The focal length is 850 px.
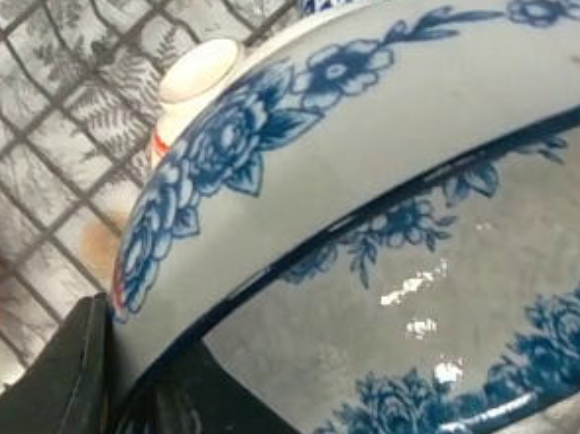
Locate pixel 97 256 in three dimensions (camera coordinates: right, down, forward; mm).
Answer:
(-111, 23, 477)

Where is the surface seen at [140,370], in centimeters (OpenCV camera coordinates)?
(-1.9, 1.9, 10.5)

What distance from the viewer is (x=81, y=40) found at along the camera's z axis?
51.5cm

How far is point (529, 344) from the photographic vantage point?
0.616 ft

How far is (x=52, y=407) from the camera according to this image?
8.9cm

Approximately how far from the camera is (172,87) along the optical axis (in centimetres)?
41.5

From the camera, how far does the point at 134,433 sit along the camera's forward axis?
11.7cm

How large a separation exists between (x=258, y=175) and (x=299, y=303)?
84 mm

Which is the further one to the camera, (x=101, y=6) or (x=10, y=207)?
(x=101, y=6)

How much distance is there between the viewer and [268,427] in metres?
0.088

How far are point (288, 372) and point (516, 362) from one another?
4.7 centimetres

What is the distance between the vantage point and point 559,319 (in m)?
0.185

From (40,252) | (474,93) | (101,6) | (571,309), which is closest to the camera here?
(474,93)

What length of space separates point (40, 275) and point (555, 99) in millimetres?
413

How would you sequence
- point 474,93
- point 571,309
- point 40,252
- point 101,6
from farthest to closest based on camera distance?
1. point 101,6
2. point 40,252
3. point 571,309
4. point 474,93

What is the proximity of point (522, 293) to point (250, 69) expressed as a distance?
0.286 ft

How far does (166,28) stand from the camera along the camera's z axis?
20.37 inches

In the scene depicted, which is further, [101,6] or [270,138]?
[101,6]

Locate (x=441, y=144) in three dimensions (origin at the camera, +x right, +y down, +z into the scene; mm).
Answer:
(16, -8, 100)

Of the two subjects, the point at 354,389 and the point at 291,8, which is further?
the point at 291,8

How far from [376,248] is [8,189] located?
344 mm

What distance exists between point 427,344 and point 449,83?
9.9 centimetres

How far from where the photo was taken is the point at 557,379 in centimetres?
18.5
